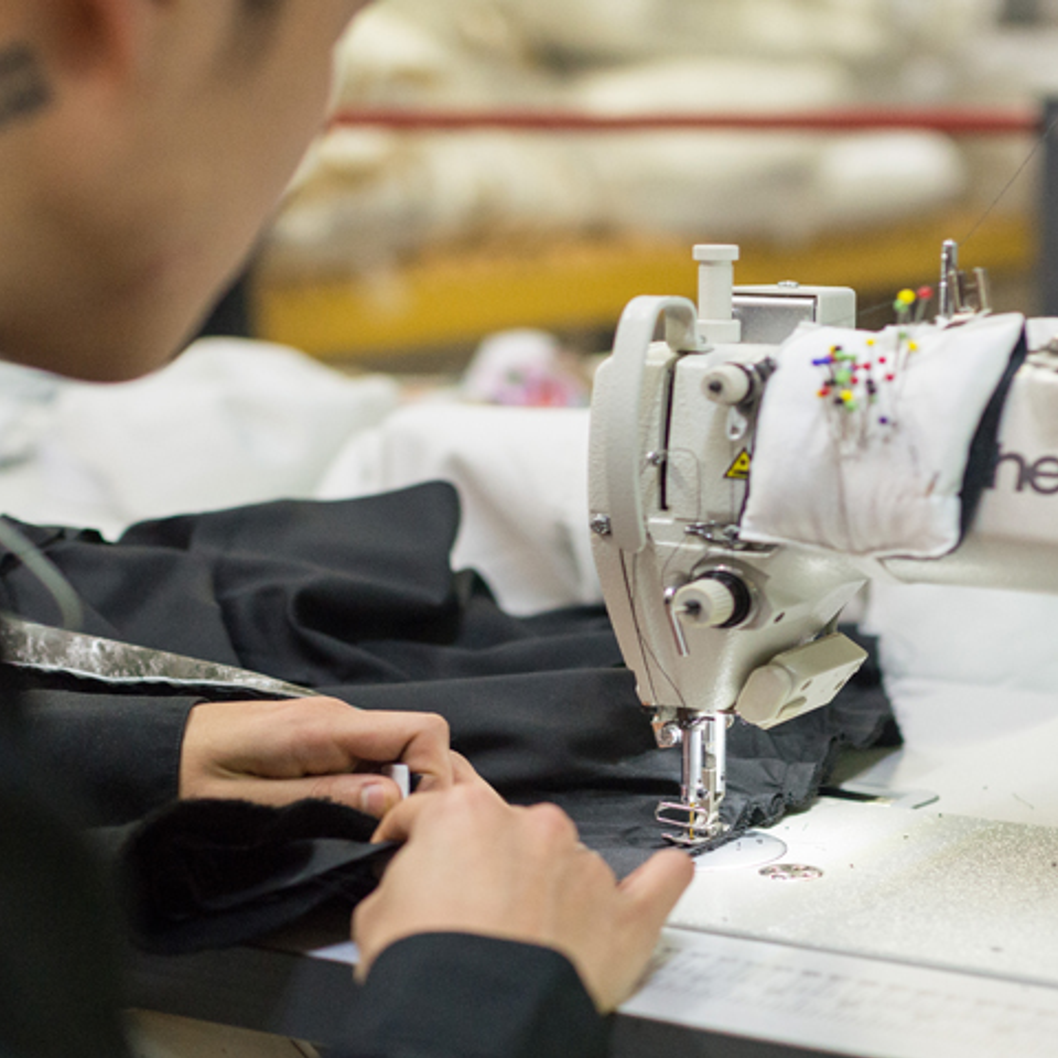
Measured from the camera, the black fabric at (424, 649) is one hundred twenty-five centimetres away.
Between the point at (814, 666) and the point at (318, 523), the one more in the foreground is the point at (814, 666).
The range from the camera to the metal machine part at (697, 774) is one hundred eight centimetres.
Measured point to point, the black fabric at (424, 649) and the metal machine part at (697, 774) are twenty-one centimetres apart.
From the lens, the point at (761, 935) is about ninety-nine centimetres away.
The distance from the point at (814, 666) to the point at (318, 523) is thirty-seven centimetres.
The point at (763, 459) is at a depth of one hundred one centimetres.
